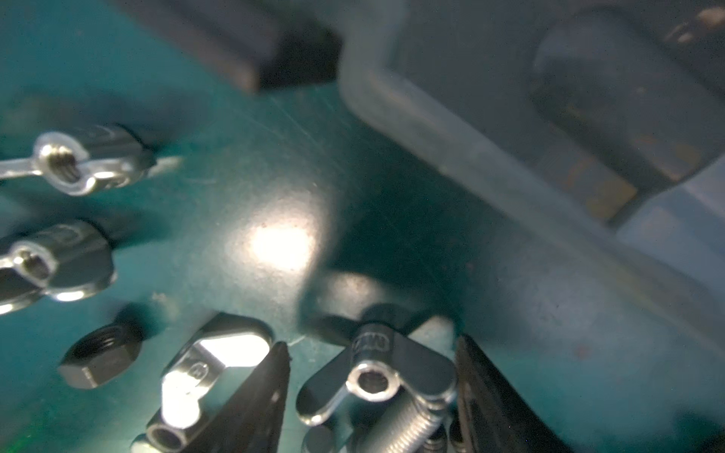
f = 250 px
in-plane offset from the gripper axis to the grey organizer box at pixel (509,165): 4.2 cm to the right and 6.8 cm up
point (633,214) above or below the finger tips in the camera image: above
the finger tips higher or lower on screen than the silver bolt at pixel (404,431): higher
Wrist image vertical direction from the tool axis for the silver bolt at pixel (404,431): down
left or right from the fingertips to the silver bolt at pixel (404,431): right
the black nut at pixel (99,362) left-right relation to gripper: left
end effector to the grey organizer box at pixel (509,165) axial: 0.9 cm
